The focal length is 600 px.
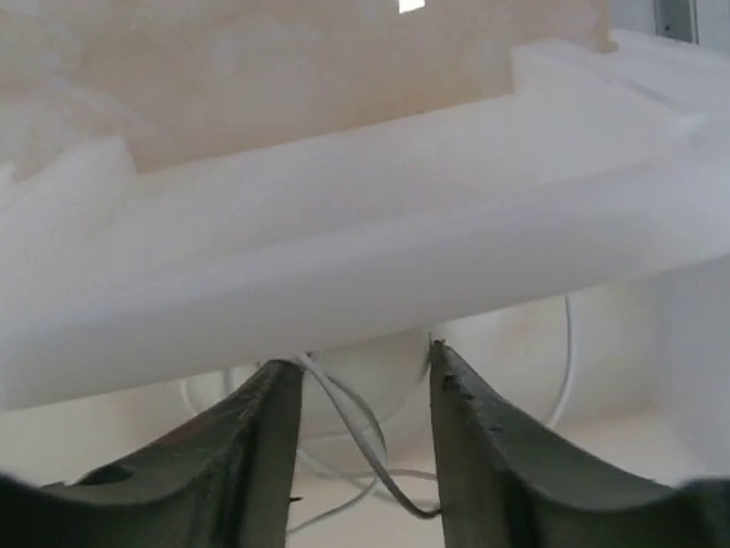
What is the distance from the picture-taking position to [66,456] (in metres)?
0.16

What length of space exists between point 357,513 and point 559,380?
0.229 feet

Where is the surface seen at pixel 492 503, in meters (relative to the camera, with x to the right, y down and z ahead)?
(0.016, 0.028, 0.073)

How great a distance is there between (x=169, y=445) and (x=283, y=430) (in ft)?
0.10

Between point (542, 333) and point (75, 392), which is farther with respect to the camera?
point (542, 333)

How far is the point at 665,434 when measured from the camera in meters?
0.16

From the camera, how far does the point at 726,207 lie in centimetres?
5.3

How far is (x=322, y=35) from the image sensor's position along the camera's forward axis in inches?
4.63

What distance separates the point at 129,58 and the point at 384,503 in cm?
13.2

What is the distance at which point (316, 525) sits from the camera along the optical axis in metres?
0.17

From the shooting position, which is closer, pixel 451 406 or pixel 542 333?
pixel 451 406

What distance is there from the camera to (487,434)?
8.8cm

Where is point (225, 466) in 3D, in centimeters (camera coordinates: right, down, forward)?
(-1.8, 2.4, 7.6)

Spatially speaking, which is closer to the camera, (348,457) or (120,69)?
(120,69)

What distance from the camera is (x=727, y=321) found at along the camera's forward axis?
0.418 ft

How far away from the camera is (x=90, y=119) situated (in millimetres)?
122

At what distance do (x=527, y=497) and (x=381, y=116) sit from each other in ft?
0.29
